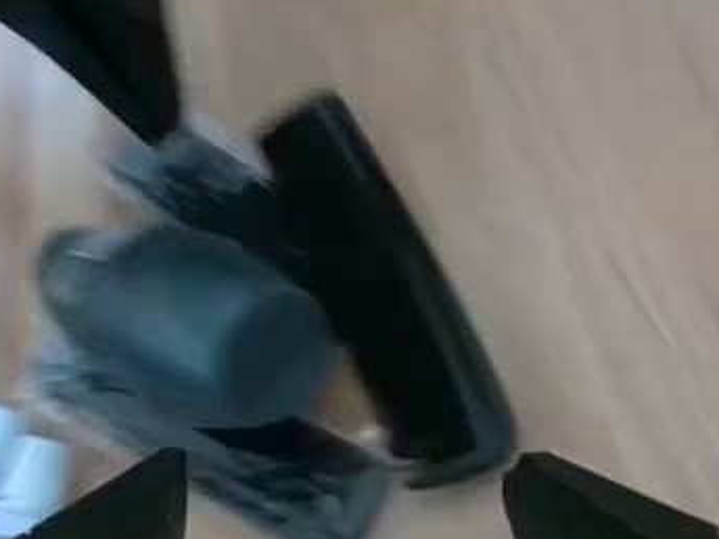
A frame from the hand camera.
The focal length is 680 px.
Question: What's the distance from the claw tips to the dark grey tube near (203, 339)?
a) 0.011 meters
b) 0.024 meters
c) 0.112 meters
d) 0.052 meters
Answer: d)

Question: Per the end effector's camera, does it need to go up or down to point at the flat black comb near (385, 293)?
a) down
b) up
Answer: b)

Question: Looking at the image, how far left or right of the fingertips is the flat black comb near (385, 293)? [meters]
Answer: 0.016 meters to the right

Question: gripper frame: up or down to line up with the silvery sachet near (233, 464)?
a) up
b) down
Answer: b)

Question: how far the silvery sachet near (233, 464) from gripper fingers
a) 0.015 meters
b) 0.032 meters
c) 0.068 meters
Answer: c)

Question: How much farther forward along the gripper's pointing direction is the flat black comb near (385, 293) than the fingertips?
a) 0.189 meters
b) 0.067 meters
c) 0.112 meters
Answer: b)

